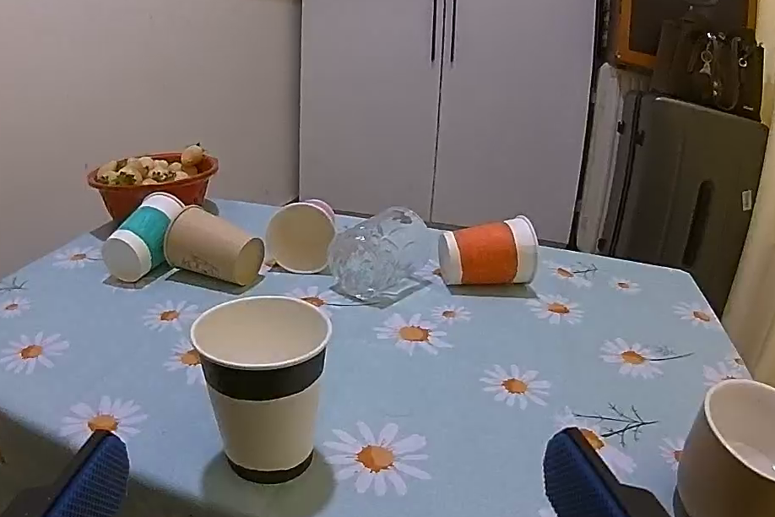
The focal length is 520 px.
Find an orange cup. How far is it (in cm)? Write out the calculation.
Pixel: (500, 252)
Edges: (486, 223), (491, 284)
Size in the image = sqrt((491 - 486)^2 + (284 - 223)^2) = 61 px
Physical size: about 6.2 cm
Depth = focal length * physical size / size in the image = 520 * 6.2 / 61 = 52.9 cm
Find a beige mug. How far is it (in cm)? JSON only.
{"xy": [729, 457], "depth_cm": 20.2}
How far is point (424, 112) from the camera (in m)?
1.672
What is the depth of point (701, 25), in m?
0.911
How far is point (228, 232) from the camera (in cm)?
50.6
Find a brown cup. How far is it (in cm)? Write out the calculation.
Pixel: (204, 244)
Edges: (168, 230), (262, 261)
Size in the image = sqrt((262 - 168)^2 + (261 - 230)^2) = 99 px
Physical size: about 10.3 cm
Depth = focal length * physical size / size in the image = 520 * 10.3 / 99 = 54.1 cm
